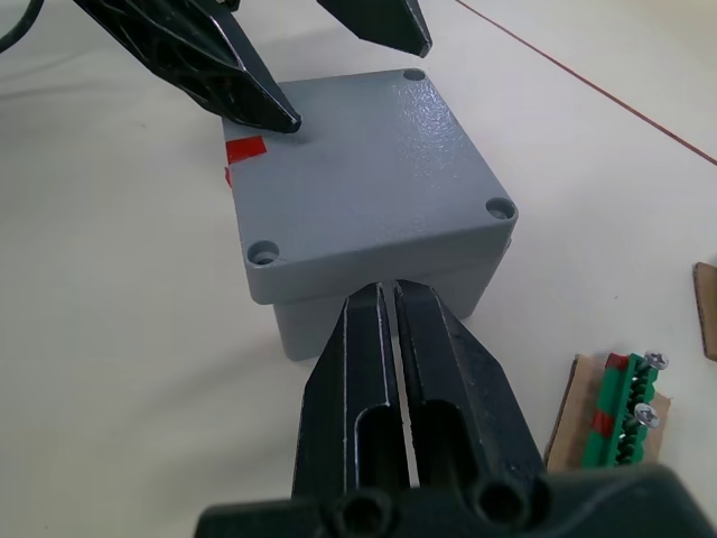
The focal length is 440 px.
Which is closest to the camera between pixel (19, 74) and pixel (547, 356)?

pixel (547, 356)

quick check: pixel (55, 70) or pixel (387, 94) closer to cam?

pixel (387, 94)

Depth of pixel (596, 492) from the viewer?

4.7 cm

